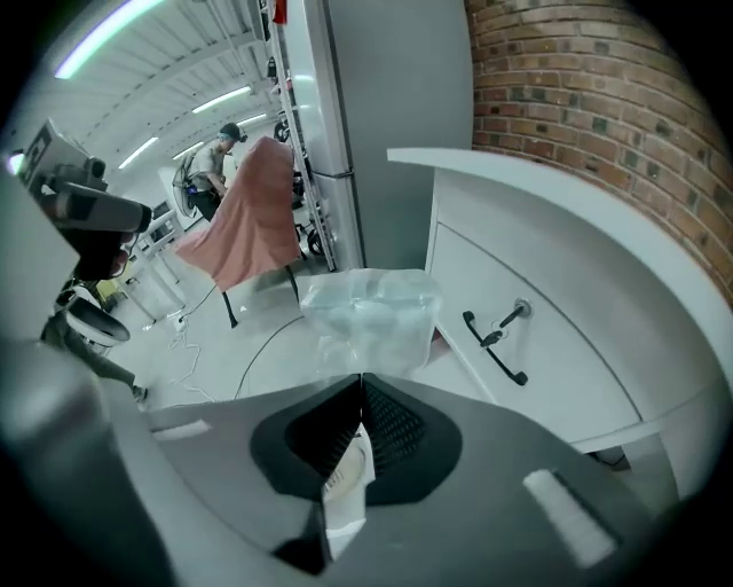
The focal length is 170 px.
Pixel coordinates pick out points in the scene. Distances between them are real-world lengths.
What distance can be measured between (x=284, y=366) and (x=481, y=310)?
833mm

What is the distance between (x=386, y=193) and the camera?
537mm

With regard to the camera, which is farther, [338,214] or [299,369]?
[299,369]

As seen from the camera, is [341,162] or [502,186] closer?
[502,186]

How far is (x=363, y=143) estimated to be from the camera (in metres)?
0.412

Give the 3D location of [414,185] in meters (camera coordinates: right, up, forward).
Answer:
(0.158, 0.381, 0.559)

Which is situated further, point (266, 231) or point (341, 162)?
point (266, 231)

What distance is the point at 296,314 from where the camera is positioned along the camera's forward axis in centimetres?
97.4

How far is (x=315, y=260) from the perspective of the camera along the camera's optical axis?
1447mm

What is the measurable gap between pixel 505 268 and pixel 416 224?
579 mm

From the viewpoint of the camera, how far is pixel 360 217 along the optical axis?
0.549 m

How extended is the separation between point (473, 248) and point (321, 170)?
63.8 cm

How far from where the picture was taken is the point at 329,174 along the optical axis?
47.7 cm

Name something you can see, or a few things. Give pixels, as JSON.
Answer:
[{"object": "black handle", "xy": [519, 377]}, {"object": "open drawer", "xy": [452, 341]}, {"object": "clear plastic bag", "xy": [369, 319]}]

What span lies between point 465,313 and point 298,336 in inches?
32.87

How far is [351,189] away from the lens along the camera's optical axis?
48.2 cm

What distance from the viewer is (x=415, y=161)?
0.617ft

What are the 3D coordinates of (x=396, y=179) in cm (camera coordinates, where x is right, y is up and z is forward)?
(8.9, 37.5, 52.1)
